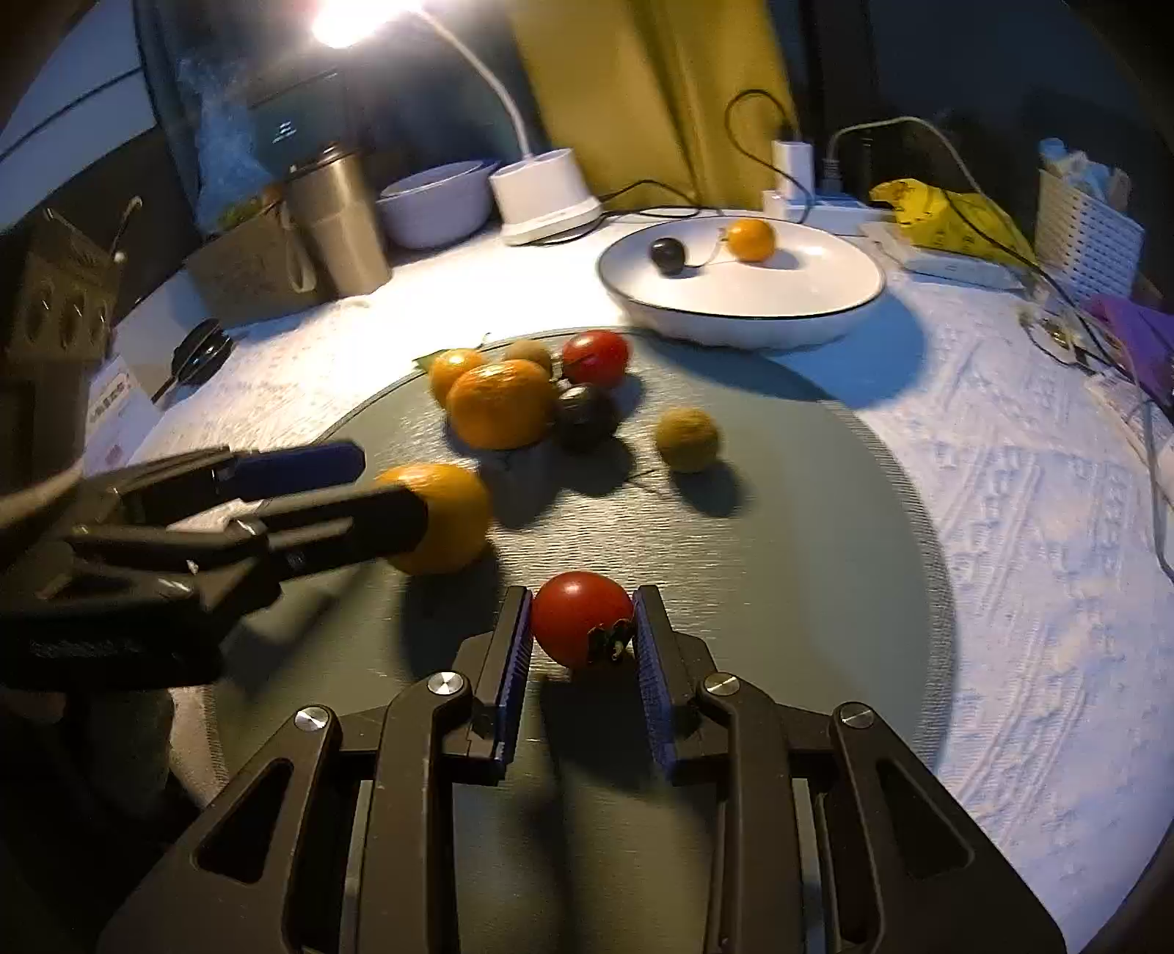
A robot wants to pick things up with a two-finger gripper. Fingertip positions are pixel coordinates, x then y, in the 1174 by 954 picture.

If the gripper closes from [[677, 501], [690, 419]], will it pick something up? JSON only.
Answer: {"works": true}

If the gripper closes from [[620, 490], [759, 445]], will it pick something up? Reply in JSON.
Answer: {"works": true}

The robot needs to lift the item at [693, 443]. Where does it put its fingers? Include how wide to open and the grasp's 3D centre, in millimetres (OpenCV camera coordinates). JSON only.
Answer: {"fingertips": [[633, 454], [741, 452]], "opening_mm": 41, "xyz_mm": [40, -10, 167]}

